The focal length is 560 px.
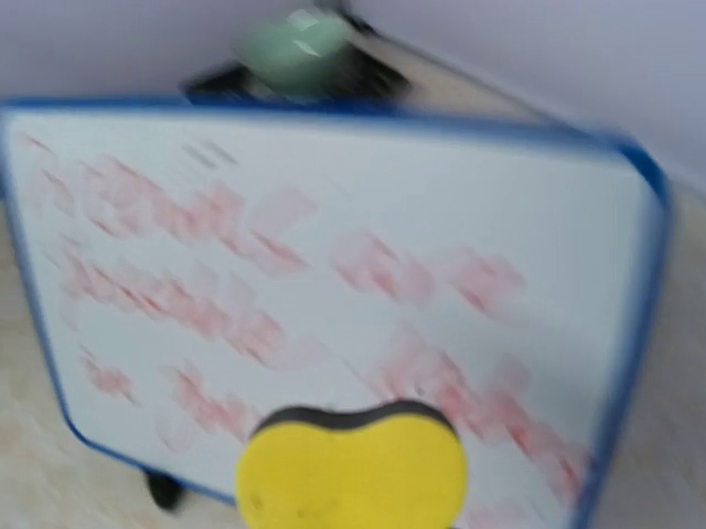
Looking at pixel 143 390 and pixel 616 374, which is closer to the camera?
pixel 616 374

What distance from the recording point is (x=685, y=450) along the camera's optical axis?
0.289 metres

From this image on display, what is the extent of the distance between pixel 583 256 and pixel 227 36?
63.3cm

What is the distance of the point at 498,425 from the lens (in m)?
0.213

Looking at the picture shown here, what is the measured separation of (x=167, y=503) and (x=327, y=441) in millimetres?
278

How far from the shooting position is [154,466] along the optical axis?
0.309m

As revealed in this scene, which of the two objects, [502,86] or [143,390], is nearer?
[143,390]

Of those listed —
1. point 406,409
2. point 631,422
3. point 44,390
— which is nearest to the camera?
point 406,409

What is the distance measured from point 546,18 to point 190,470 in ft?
1.581

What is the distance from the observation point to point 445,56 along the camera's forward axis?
2.078 ft

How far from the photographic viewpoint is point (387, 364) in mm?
220

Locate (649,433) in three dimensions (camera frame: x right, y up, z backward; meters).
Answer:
(0.178, -0.100, -0.301)

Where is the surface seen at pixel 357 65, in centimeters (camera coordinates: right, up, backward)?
(1.1, 21.7, -59.3)

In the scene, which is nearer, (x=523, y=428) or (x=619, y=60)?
(x=523, y=428)

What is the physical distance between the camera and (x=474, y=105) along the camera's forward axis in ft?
1.781

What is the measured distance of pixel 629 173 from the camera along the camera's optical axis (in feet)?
0.528

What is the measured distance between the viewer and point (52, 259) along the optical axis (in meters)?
0.271

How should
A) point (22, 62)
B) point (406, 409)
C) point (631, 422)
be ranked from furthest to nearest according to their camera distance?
1. point (22, 62)
2. point (631, 422)
3. point (406, 409)

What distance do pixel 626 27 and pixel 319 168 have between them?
0.374 m

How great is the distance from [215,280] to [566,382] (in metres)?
0.146

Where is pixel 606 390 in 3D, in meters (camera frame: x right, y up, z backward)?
(0.094, -0.046, -0.192)

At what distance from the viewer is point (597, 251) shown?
6.86 inches

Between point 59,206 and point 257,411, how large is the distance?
13.8 centimetres
